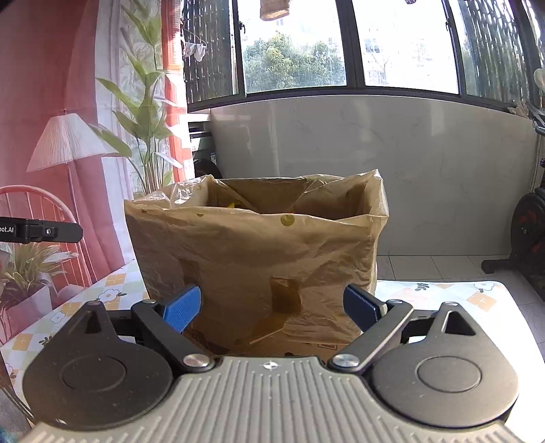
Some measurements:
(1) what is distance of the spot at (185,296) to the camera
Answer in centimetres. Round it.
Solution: About 11 centimetres.
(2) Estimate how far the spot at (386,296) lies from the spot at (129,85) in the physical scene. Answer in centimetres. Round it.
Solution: It comes to 85 centimetres.
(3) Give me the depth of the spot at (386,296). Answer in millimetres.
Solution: About 423 millimetres.
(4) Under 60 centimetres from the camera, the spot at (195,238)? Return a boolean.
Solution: true
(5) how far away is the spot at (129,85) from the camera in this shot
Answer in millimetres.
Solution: The camera is 583 millimetres from the spot at (129,85).
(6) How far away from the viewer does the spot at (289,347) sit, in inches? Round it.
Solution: The depth is 10 inches.
